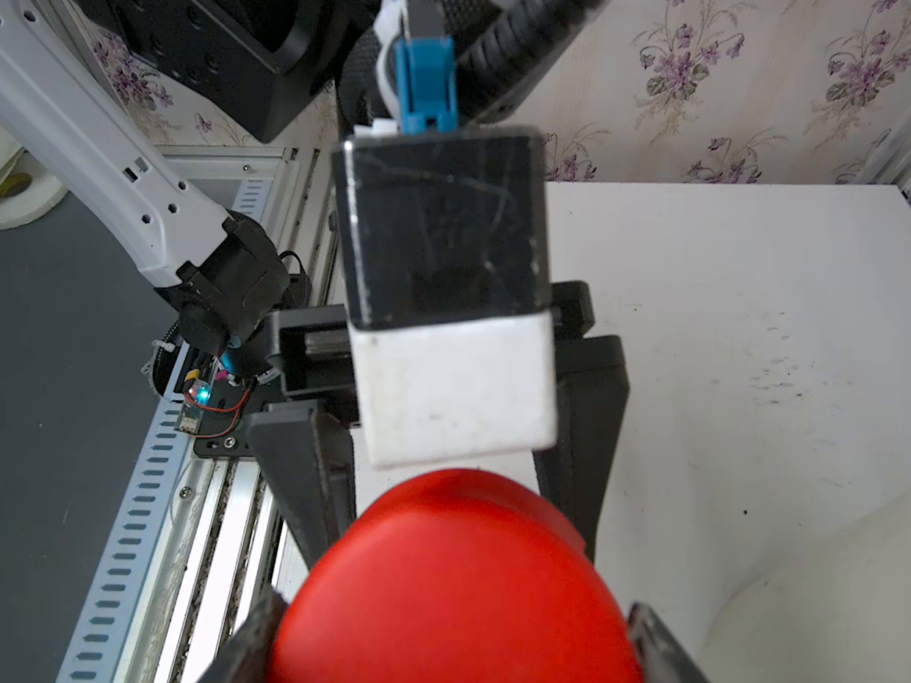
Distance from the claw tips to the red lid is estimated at 1.8 cm.
